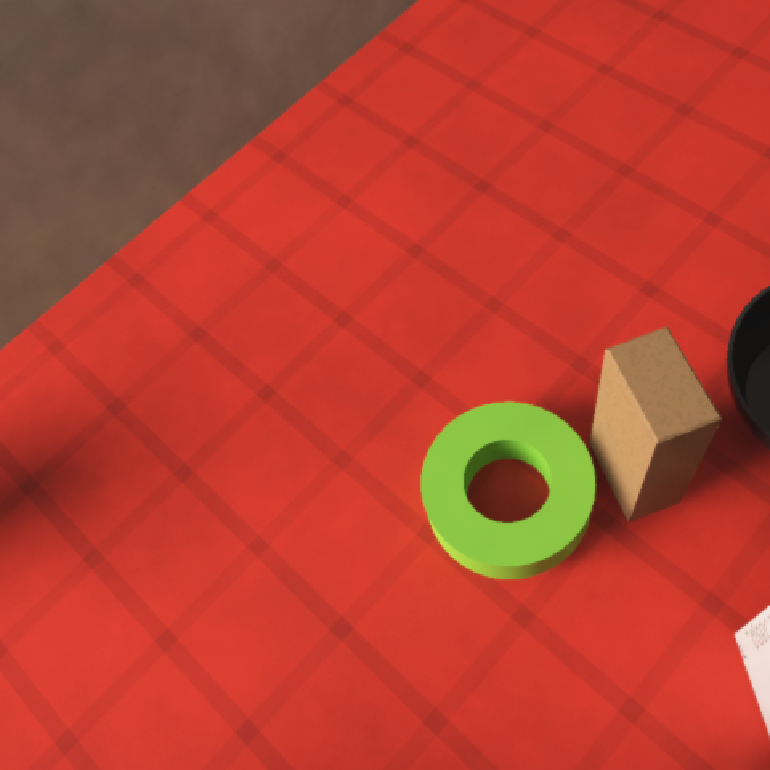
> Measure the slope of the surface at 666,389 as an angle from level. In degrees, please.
0
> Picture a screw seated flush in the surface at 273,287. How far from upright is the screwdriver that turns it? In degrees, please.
0
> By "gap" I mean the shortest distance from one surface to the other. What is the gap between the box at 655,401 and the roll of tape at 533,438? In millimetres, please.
6
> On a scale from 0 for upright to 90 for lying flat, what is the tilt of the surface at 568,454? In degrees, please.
90
